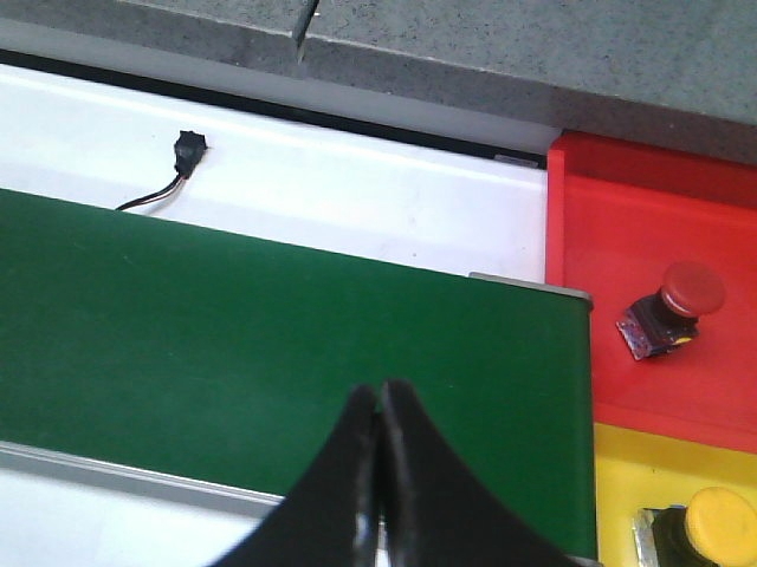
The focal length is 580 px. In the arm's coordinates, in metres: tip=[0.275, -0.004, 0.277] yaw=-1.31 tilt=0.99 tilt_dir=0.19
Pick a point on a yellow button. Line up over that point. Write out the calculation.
Yellow button: at (710, 519)
Where the gripper would land: below the picture
Error right in the picture ≈ 0.178 m
Error up in the picture ≈ 0.027 m
Picture right, in the arm's axes = (cos(yaw), sin(yaw)) = (cos(-1.31), sin(-1.31)) = (0.258, -0.966)
Picture up, in the arm's axes = (-sin(yaw), cos(yaw)) = (0.966, 0.258)
Move = error right × picture right + error up × picture up = 0.178 × (0.258, -0.966) + 0.027 × (0.966, 0.258) = (0.072, -0.165) m
Target = tip + move = (0.275, -0.004) + (0.072, -0.165) = (0.347, -0.169) m
Distance to move = √(0.072² + (-0.165)²) = 0.180 m
Already lined up (within 0.02 m)? 0.180 ≥ 0.02, so no
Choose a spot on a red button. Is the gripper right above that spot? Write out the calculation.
Red button: at (673, 305)
Where the gripper would land: below the picture
Error right in the picture ≈ 0.200 m
Error up in the picture ≈ 0.155 m
Picture right, in the arm's axes = (cos(yaw), sin(yaw)) = (cos(-1.31), sin(-1.31)) = (0.258, -0.966)
Picture up, in the arm's axes = (-sin(yaw), cos(yaw)) = (0.966, 0.258)
Move = error right × picture right + error up × picture up = 0.200 × (0.258, -0.966) + 0.155 × (0.966, 0.258) = (0.201, -0.153) m
Target = tip + move = (0.275, -0.004) + (0.201, -0.153) = (0.476, -0.157) m
Distance to move = √(0.201² + (-0.153)²) = 0.253 m
Lined up (within 0.02 m)? 0.253 ≥ 0.02, so no
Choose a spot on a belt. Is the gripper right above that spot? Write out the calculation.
Belt: at (237, 332)
Where the gripper would land: below the picture
Error right in the picture ≈ -0.067 m
Error up in the picture ≈ 0.125 m
Picture right, in the arm's axes = (cos(yaw), sin(yaw)) = (cos(-1.31), sin(-1.31)) = (0.258, -0.966)
Picture up, in the arm's axes = (-sin(yaw), cos(yaw)) = (0.966, 0.258)
Move = error right × picture right + error up × picture up = -0.067 × (0.258, -0.966) + 0.125 × (0.966, 0.258) = (0.103, 0.097) m
Target = tip + move = (0.275, -0.004) + (0.103, 0.097) = (0.378, 0.093) m
Distance to move = √(0.103² + 0.097²) = 0.141 m
Lined up (within 0.02 m)? 0.141 ≥ 0.02, so no
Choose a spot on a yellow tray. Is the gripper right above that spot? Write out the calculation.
Yellow tray: at (639, 473)
Where the gripper would land: below the picture
Error right in the picture ≈ 0.186 m
Error up in the picture ≈ 0.072 m
Picture right, in the arm's axes = (cos(yaw), sin(yaw)) = (cos(-1.31), sin(-1.31)) = (0.258, -0.966)
Picture up, in the arm's axes = (-sin(yaw), cos(yaw)) = (0.966, 0.258)
Move = error right × picture right + error up × picture up = 0.186 × (0.258, -0.966) + 0.072 × (0.966, 0.258) = (0.118, -0.161) m
Target = tip + move = (0.275, -0.004) + (0.118, -0.161) = (0.393, -0.165) m
Distance to move = √(0.118² + (-0.161)²) = 0.200 m
Lined up (within 0.02 m)? 0.200 ≥ 0.02, so no
